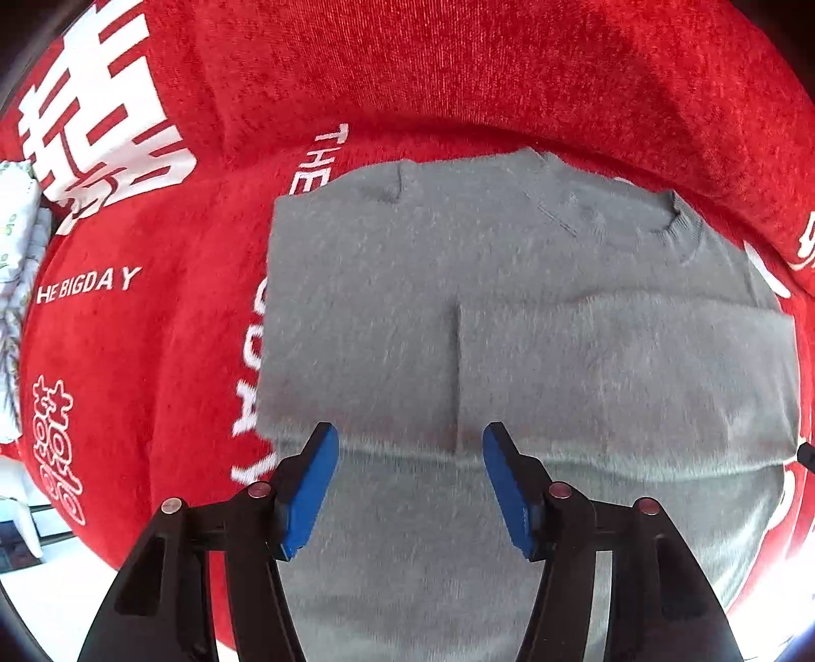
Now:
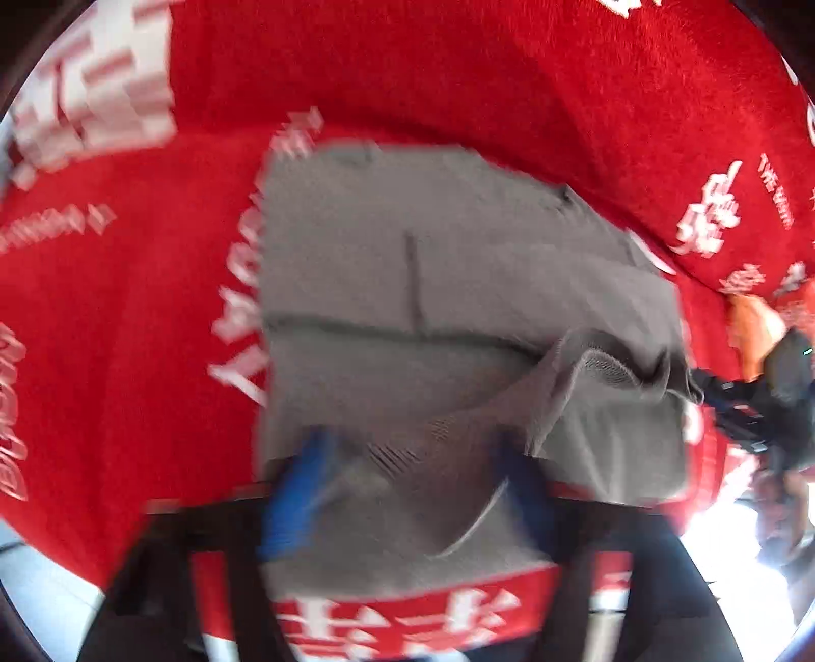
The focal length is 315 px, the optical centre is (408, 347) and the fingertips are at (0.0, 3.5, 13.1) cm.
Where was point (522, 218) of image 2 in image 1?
[612, 255]
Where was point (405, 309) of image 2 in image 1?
[442, 417]
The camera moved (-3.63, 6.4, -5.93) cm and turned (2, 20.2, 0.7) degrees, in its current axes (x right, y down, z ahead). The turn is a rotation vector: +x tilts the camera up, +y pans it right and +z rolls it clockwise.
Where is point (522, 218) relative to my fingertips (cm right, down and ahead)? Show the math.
Match in image 1: (612, 255)
Lens distortion: significant, but it mostly cancels in the depth
Corrected for the turn = (612, 255) rotated by (-2, -20.2, -0.7) degrees = (477, 277)
Disparity in y = 277 - 218 = 59 px
Pixels from centre = 277 - 347 = -70 px
Depth = (focal length · move down - pixels from centre · move ahead) / disparity = (315 · 6.4 - (-70) · (-5.93)) / 59 = (2016 - 415.1) / 59 = 1600.9 / 59 = 27.1 cm
Right of the camera ≈ 10.9 cm
Down from the camera ≈ -12.4 cm
Offset = (right, down, depth) - fingertips = (10.9, -12.4, 27.1) - (0.0, 3.5, 13.1) = (10.9, -15.9, 14.0) cm
Would closing now pinch that exact spot? no
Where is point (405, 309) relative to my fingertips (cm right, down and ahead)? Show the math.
Match in image 1: (442, 417)
Lens distortion: small
Corrected for the turn = (442, 417) rotated by (-2, -20.2, -0.7) degrees = (330, 431)
Disparity in y = 431 - 309 = 122 px
Pixels from centre = 431 - 347 = 84 px
Depth = (focal length · move down - pixels from centre · move ahead) / disparity = (315 · 6.4 - 84 · (-5.93)) / 122 = (2016 - (-498.12)) / 122 = 2514.12 / 122 = 20.6 cm
Right of the camera = (x - centre x) · depth / focal length = (405 - 408) · 20.6 / 315 = -0.2 cm
Down from the camera = (y - centre y) · depth / focal length = (309 - 347) · 20.6 / 315 = -2.5 cm
Offset = (right, down, depth) - fingertips = (-0.2, -2.5, 20.6) - (0.0, 3.5, 13.1) = (-0.2, -6.0, 7.5) cm
Would closing now pinch that exact spot? no
